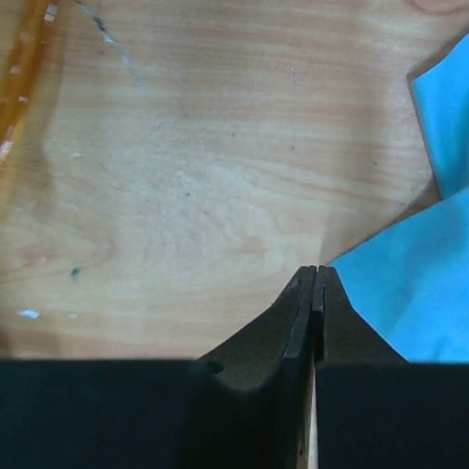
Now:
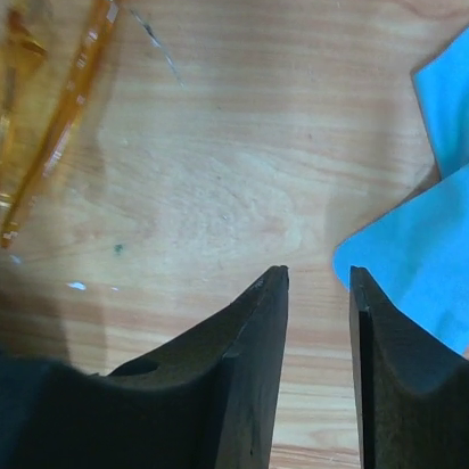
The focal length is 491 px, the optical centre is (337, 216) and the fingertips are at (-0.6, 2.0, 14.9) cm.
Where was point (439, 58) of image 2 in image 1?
[442, 61]
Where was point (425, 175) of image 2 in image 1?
[421, 191]
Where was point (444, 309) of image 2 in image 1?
[441, 333]
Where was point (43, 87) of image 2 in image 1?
out of view
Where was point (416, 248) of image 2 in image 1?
[412, 272]
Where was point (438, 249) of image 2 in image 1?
[437, 273]
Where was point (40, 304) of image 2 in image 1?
out of view
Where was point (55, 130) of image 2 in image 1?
out of view
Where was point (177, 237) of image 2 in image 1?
[142, 259]
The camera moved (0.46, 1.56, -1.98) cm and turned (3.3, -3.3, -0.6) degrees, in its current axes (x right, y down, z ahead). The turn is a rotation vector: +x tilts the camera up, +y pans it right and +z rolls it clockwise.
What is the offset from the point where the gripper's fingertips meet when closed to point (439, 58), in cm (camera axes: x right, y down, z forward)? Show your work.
Match in image 1: (442, 61)
Lens distortion: small
Without the rotation = (442, 61) rotated by (-3.3, 3.3, 0.6) degrees = (471, 91)
Shift in y = 91 - 58 = 33 px
Pixels from centre = 91 - 216 = -125 px
Depth = (focal length * move down - pixels from centre * move ahead) / shift = (491 * 1.56 - (-125) * (-1.98)) / 33 = (765.96 - 247.5) / 33 = 518.46 / 33 = 15.7 cm
Right of the camera = (x - centre x) * depth / focal length = (439 - 337) * 15.7 / 491 = 3.3 cm
Down from the camera = (y - centre y) * depth / focal length = (58 - 216) * 15.7 / 491 = -5.1 cm
Offset = (right, down, depth) - fingertips = (3.3, -5.1, 15.7) - (-0.6, 2.0, 14.9) = (3.9, -7.1, 0.8) cm
Between the fingers? no
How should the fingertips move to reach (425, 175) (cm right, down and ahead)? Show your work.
Match in image 1: (421, 191)
Lens distortion: small
Without the rotation = (421, 191) rotated by (-3.3, 3.3, 0.6) degrees = (450, 220)
Shift in y = 220 - 175 = 45 px
Pixels from centre = 220 - 216 = 4 px
Depth = (focal length * move down - pixels from centre * move ahead) / shift = (491 * 1.56 - 4 * (-1.98)) / 45 = (765.96 - (-7.92)) / 45 = 773.88 / 45 = 17.2 cm
Right of the camera = (x - centre x) * depth / focal length = (425 - 337) * 17.2 / 491 = 3.1 cm
Down from the camera = (y - centre y) * depth / focal length = (175 - 216) * 17.2 / 491 = -1.4 cm
Offset = (right, down, depth) - fingertips = (3.1, -1.4, 17.2) - (-0.6, 2.0, 14.9) = (3.7, -3.4, 2.3) cm
Between the fingers? no
